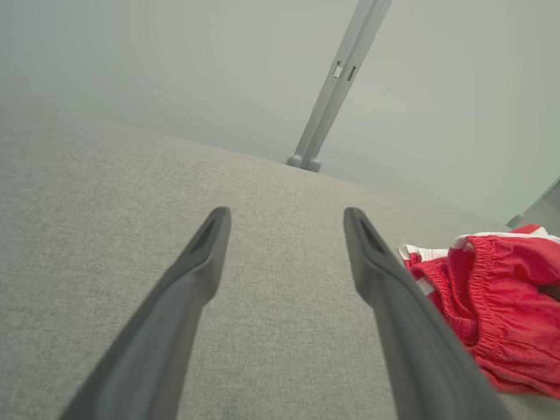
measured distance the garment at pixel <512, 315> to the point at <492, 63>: 73 centimetres
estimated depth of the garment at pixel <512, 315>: 25 centimetres
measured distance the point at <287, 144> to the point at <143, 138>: 44 centimetres
